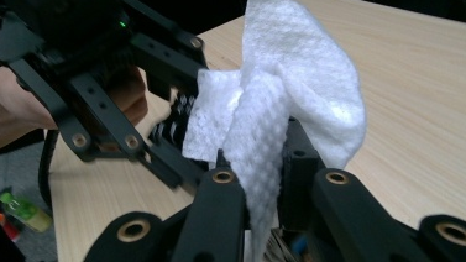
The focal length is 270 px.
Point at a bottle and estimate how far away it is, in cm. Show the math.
Pixel: (22, 211)
Edge pixels: (0, 195), (49, 227)
Span in pixels = √((49 - 0)² + (227 - 195)²) = 59 px
Real span ≈ 19.5 cm
Depth = focal length · real span / span in pixels = 270 · 19.5 / 59 = 89.2 cm
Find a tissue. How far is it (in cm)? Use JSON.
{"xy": [284, 95], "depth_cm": 9.0}
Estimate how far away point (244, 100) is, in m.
0.089
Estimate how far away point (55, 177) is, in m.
0.309
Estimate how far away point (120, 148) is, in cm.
12.9
